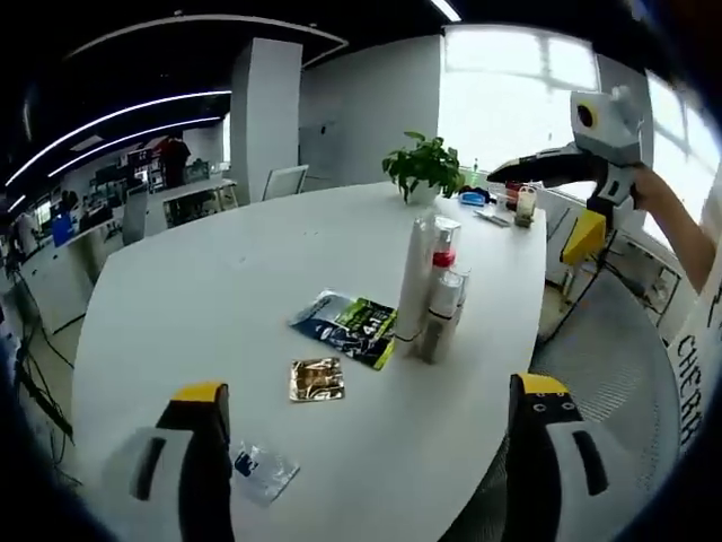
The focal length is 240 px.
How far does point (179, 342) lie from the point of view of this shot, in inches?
11
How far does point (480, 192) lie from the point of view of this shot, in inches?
49
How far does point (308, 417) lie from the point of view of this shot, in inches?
8
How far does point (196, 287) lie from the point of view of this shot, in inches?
16
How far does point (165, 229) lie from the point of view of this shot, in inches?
61
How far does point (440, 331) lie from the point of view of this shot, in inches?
10
